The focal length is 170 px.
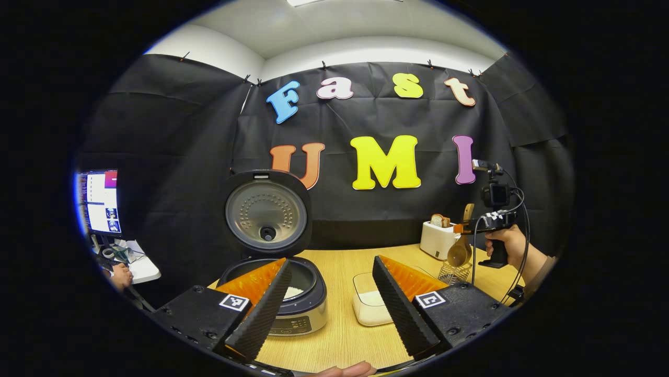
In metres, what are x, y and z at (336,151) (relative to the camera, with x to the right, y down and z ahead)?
(0.020, -0.225, 0.836)

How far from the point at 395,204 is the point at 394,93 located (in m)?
0.694

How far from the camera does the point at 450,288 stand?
2.42 inches

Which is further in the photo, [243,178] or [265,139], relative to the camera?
[265,139]

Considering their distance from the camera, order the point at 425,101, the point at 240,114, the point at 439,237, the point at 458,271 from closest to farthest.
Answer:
the point at 458,271 < the point at 439,237 < the point at 425,101 < the point at 240,114

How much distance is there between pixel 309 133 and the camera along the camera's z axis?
0.876 metres

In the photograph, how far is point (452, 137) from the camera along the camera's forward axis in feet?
2.183

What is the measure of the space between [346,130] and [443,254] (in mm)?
799

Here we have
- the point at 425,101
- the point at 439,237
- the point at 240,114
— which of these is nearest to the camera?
the point at 439,237

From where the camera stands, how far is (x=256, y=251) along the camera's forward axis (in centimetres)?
34.8

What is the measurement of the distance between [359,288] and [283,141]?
2.945 feet

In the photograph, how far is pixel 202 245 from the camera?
0.661m

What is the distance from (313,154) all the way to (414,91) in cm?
72.7

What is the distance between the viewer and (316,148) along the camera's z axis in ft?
2.827

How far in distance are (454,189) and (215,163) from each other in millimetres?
1316

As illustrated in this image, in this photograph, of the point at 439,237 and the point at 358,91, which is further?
the point at 358,91

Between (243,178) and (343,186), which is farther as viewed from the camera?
(343,186)

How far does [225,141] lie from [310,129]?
54.4 centimetres

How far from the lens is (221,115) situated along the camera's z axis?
780 millimetres

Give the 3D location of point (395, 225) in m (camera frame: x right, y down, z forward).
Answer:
(0.312, 0.202, 0.767)

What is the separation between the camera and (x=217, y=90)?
695mm

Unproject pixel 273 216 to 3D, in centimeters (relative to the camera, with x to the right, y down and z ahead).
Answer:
(-14.2, 7.2, 37.6)

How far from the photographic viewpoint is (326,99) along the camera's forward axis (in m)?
0.851
